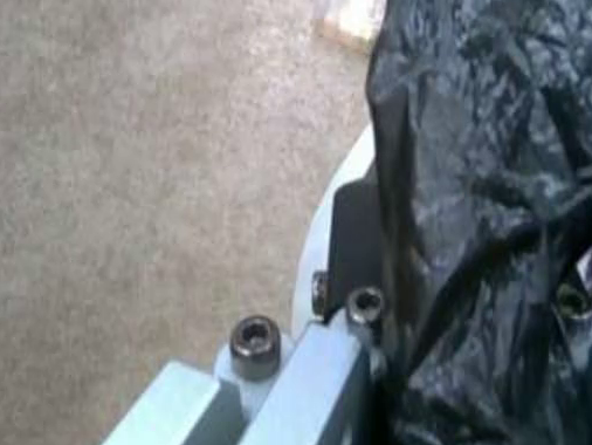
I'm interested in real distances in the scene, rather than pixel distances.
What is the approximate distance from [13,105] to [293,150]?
0.260 m

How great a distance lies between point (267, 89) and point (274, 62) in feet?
0.105

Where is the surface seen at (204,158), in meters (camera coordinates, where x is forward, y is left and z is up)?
(0.568, 0.086, 0.047)

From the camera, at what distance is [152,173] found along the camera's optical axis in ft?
1.819

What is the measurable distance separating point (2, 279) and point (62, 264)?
0.141 feet

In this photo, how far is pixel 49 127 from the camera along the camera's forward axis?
22.21 inches

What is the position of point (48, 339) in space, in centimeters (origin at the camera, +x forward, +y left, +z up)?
(47.9, 18.9, -6.6)

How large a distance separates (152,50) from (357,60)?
22.1 cm

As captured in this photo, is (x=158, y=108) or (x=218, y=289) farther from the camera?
(x=158, y=108)

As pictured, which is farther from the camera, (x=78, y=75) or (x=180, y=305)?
(x=78, y=75)

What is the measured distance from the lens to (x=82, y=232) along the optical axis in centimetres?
52.1

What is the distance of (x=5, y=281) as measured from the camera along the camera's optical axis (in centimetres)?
49.5

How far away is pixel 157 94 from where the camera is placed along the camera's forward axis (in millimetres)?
596

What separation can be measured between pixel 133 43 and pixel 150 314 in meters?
0.237

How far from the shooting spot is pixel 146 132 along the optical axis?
0.573 m

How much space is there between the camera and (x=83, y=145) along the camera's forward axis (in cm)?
55.9

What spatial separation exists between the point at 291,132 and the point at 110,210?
0.590 ft

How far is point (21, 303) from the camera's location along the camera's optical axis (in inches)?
19.24

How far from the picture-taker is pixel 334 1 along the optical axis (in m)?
0.689

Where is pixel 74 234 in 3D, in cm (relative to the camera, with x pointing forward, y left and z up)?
(52.0, 18.6, -0.7)

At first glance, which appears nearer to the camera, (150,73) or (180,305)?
(180,305)
